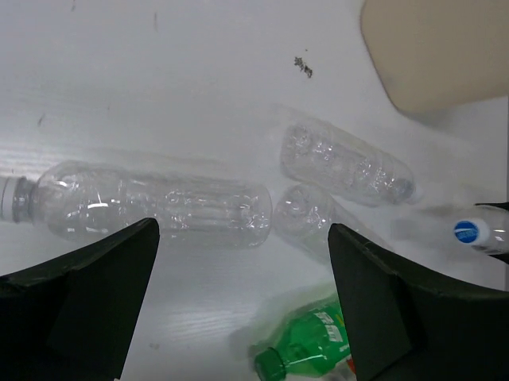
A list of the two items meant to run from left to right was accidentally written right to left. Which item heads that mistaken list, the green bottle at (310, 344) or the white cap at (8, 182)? the green bottle
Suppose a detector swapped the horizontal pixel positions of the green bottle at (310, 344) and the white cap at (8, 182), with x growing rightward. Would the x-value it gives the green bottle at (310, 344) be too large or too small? too small
